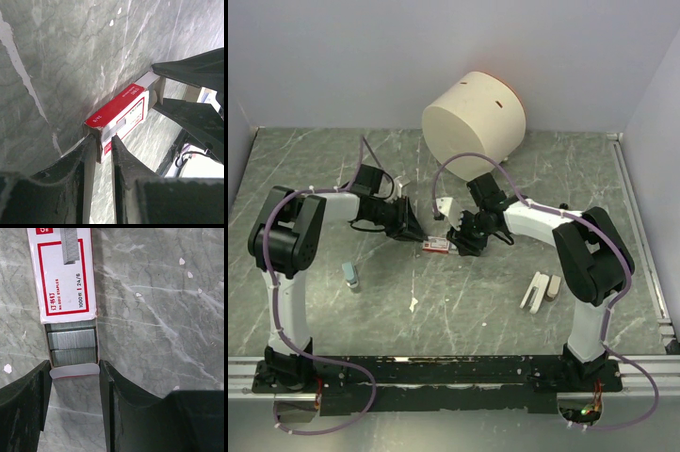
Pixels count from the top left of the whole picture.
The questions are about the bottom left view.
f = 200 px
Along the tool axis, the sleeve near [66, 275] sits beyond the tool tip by 3 centimetres.
